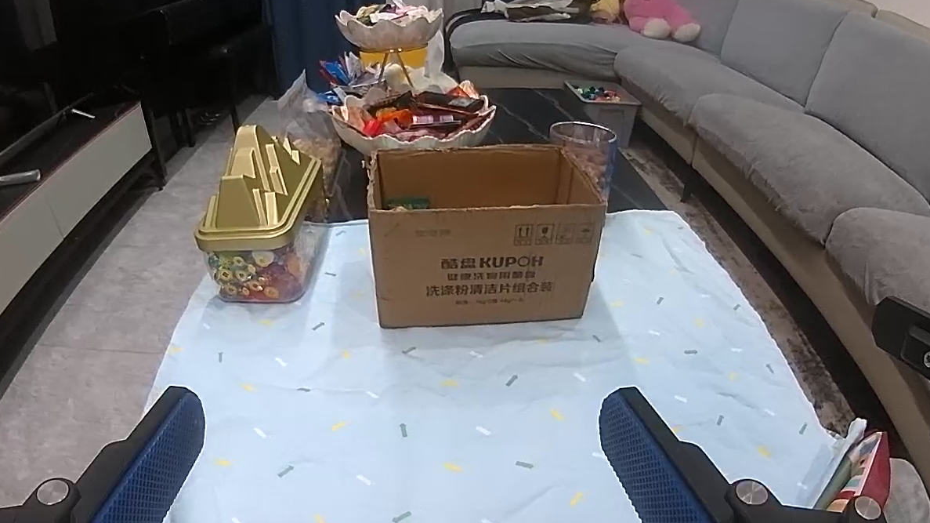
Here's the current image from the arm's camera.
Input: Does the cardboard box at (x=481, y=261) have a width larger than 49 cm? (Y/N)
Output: N.
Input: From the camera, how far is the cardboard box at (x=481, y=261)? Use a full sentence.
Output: The estimated depth of the cardboard box at (x=481, y=261) from the camera is 47.5 cm.
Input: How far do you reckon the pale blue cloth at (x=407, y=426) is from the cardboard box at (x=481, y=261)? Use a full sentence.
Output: As the crow flies, the pale blue cloth at (x=407, y=426) to the cardboard box at (x=481, y=261) is 17.6 cm.
